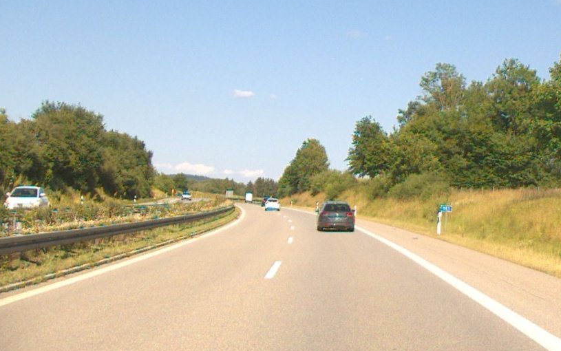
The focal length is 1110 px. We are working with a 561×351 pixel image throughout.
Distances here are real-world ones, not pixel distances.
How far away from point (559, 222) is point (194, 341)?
33.9 metres

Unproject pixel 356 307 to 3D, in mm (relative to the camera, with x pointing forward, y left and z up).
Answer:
(16357, -1117, -1866)

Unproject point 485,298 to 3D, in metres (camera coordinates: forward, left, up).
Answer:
(17.92, -3.34, -1.92)

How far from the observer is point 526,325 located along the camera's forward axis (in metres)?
13.8

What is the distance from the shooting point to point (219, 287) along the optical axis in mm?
20228

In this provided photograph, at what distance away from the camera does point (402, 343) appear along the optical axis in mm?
12177

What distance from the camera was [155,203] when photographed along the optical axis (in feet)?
163

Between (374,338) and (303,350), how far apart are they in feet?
3.92

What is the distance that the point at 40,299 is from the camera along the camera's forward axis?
17.8 m

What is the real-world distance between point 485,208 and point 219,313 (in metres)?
50.2

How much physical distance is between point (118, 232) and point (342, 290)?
13.5m

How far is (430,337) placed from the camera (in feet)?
41.9

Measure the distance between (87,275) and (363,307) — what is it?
9.26m

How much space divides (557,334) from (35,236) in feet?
47.2

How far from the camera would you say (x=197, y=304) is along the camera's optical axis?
16.9 m

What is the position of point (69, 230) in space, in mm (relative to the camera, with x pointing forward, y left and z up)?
(27380, 5098, -1282)

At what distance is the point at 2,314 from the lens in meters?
15.6

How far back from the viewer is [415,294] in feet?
60.9
